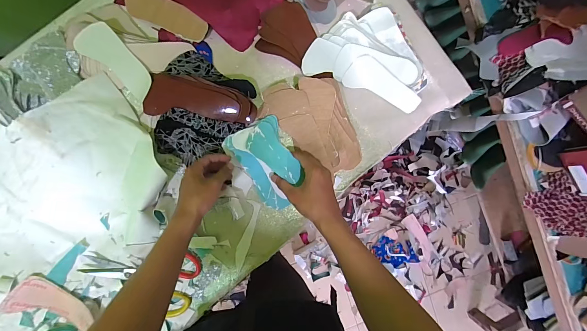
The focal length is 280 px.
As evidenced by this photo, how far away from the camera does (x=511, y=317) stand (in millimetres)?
1317

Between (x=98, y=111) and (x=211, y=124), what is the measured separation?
0.671ft

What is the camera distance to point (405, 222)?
1.428 m

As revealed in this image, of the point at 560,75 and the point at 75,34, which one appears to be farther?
the point at 560,75

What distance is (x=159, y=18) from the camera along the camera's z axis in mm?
537

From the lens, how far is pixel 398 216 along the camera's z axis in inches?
55.99

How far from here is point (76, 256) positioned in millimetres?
536

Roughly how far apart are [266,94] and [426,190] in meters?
1.145

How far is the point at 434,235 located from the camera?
1.439 m

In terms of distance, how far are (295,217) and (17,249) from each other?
52.0 centimetres

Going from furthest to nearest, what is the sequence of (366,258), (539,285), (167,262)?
(539,285)
(366,258)
(167,262)

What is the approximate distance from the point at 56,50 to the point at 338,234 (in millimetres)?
596

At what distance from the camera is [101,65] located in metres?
0.518

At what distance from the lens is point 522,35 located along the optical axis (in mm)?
692

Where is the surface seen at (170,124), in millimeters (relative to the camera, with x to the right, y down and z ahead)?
(-232, -77, 532)

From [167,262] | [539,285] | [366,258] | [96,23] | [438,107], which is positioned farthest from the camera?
[539,285]

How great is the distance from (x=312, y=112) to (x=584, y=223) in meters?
0.813

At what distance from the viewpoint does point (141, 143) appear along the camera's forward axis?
511 mm

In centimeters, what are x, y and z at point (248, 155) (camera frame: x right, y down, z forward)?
(-8.8, -1.9, 54.7)

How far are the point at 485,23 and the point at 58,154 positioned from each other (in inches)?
39.35

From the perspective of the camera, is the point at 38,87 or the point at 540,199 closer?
the point at 38,87

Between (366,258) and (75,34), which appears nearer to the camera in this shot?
(366,258)

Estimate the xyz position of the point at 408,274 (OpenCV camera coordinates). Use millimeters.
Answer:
(591, 557, 1445)
